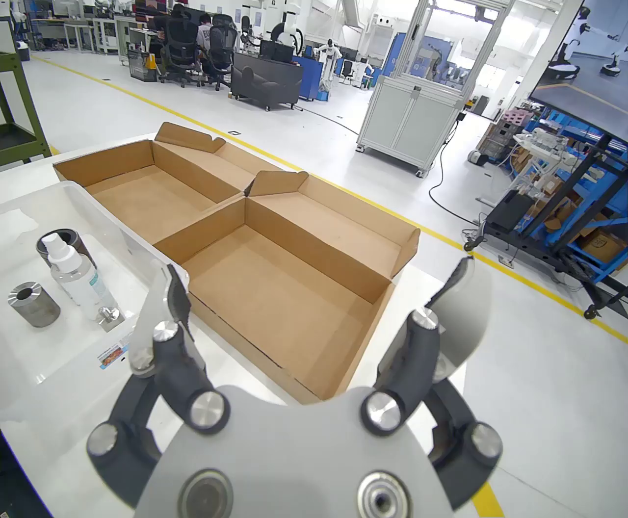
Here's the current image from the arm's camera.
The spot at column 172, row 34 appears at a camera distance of 309 cm.
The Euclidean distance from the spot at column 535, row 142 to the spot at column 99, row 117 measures 377 cm.
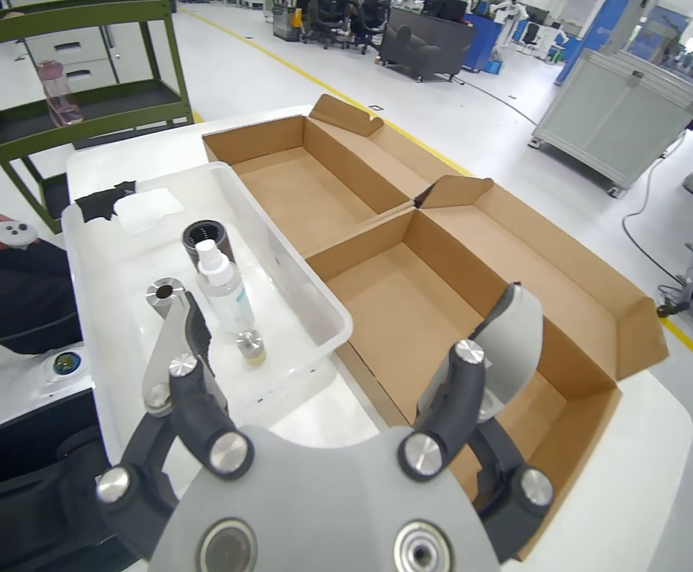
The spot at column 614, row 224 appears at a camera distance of 166 cm.
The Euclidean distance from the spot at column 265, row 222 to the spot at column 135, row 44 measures 188 cm.
